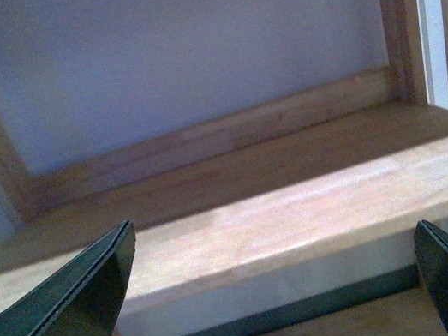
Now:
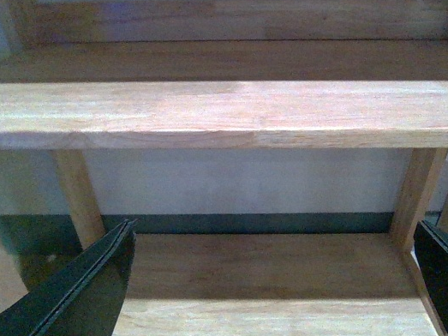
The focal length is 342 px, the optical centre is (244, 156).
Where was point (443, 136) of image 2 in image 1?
[401, 221]
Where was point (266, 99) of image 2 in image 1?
[240, 225]
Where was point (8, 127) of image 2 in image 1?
hidden
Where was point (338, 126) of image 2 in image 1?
[305, 240]
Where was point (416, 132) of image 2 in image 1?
[376, 225]
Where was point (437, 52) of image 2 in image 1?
[387, 119]
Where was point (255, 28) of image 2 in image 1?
[223, 144]
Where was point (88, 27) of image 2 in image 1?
[78, 187]
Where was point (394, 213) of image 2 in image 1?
[417, 265]
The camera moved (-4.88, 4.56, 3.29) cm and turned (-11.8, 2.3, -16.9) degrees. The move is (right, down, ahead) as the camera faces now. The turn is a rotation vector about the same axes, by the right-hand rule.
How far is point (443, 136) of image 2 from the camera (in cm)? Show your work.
Same point in image 1: (401, 221)
Lens distortion: small
With the camera's turn undone = (401, 221) rotated by (11.8, -2.3, 16.9) degrees = (366, 189)
Disparity in x = 366 − 443 = -77 px
Pixels from centre = 366 − 244 = 122 px
Depth = (focal length × move right − pixels from centre × move ahead) ÷ disparity = (342 × (-4.88) − 122 × 3.29) ÷ (-77) = (-1668.96 − 401.38) ÷ (-77) = -2070.34 ÷ (-77) = 26.9 cm
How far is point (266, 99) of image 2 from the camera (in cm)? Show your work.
Same point in image 1: (240, 225)
Lens distortion: small
With the camera's turn undone = (240, 225) rotated by (11.8, -2.3, 16.9) degrees = (217, 149)
Disparity in y = 149 − 99 = 50 px
Pixels from centre = 149 − 156 = -7 px
Depth = (focal length × move down − pixels from centre × move ahead) ÷ disparity = (342 × 4.56 − (-7) × 3.29) ÷ 50 = (1559.52 − (-23.03)) ÷ 50 = 1582.55 ÷ 50 = 31.7 cm
